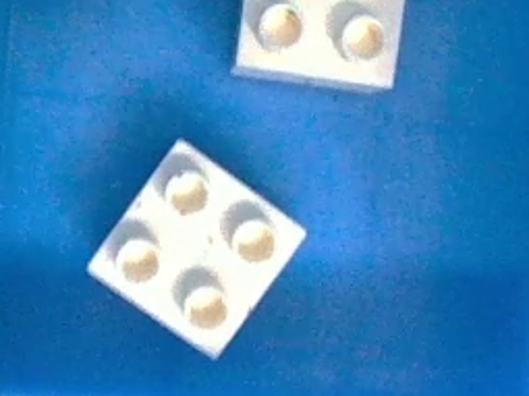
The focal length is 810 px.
The real width of the white lego at (x=196, y=251) is roughly 0.031 metres.
